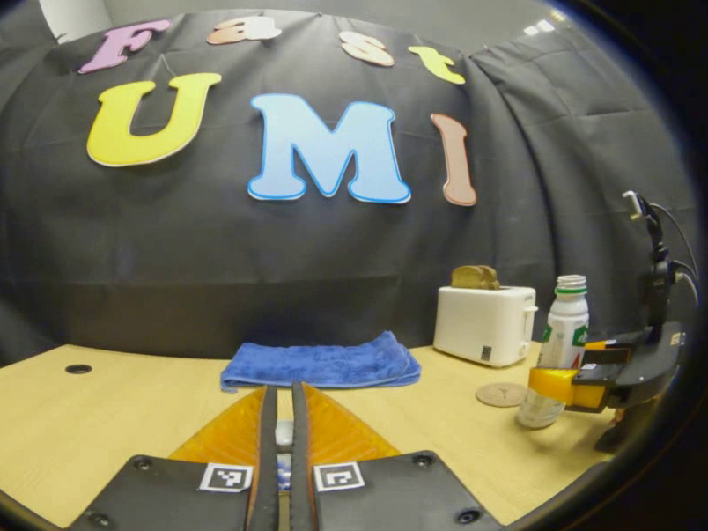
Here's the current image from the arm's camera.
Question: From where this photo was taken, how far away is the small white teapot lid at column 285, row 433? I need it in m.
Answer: 0.074

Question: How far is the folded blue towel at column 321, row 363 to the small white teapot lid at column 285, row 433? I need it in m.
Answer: 0.437

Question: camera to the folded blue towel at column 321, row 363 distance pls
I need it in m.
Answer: 0.486

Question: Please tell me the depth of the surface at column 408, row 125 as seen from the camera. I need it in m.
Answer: 0.692

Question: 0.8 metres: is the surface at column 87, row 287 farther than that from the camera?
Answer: No

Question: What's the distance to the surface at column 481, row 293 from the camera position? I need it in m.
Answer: 0.537

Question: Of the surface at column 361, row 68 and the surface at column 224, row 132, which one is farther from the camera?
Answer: surface at column 361, row 68

